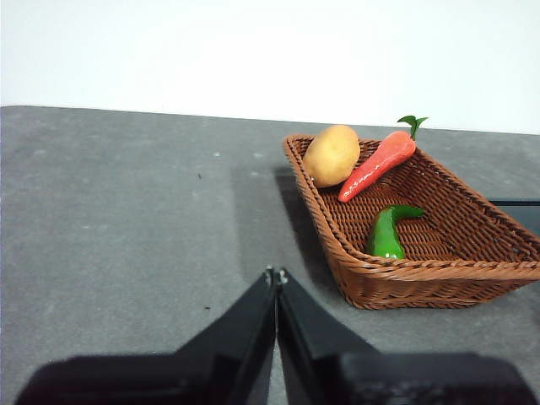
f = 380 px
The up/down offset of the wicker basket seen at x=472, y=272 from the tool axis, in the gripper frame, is 7.7 cm down.
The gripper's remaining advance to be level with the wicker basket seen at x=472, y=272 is 13.6 cm.
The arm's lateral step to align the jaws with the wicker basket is 14.6 cm right.
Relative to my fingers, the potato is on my right.
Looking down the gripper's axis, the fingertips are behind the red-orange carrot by 35.9 cm.
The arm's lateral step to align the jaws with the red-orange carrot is 12.9 cm right.
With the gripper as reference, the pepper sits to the right.
